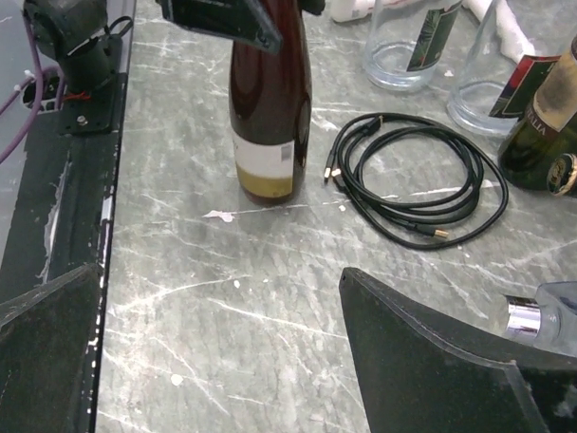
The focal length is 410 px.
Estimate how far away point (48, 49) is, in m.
0.490
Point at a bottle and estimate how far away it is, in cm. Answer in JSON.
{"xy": [269, 78], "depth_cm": 32.0}
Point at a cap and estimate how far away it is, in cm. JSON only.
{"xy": [523, 327], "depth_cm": 29.2}
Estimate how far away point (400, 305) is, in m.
0.104
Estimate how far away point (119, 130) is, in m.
0.537
